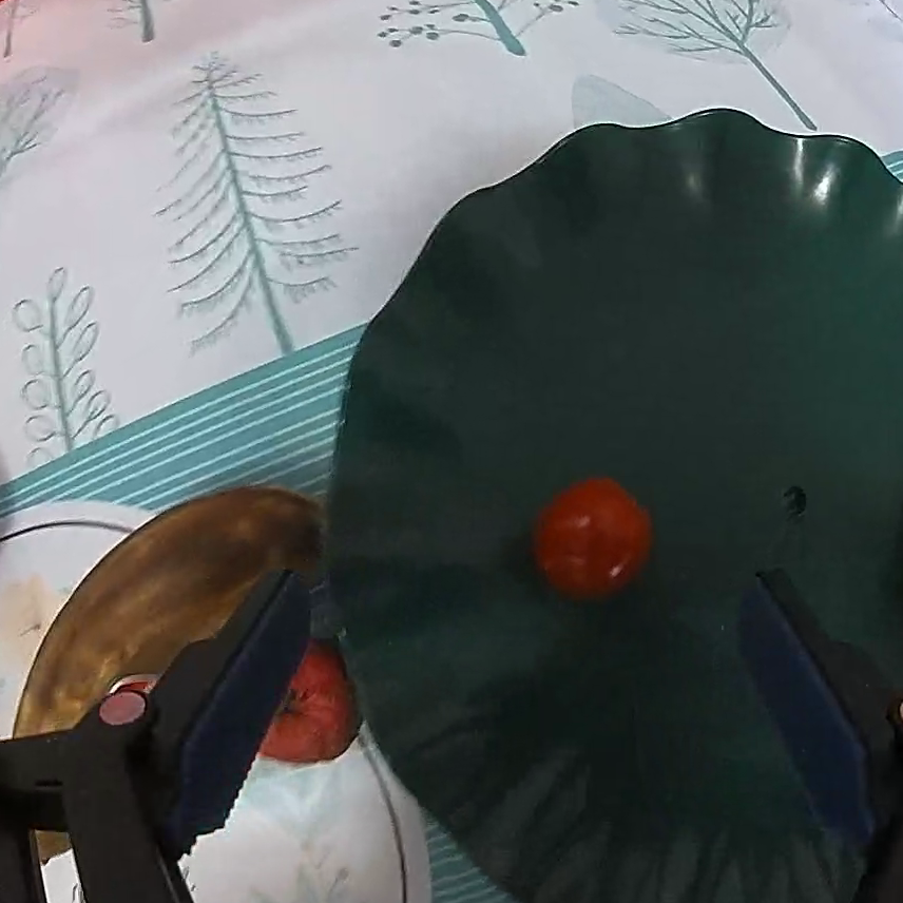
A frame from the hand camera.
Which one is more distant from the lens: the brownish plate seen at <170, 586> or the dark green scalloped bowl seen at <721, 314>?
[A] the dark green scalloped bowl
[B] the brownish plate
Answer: A
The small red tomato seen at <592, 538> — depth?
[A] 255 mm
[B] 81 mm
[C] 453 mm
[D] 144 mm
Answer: D
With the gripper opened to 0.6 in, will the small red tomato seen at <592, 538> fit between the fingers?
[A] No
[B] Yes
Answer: A
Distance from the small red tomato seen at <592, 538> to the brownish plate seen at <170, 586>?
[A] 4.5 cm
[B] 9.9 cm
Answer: B
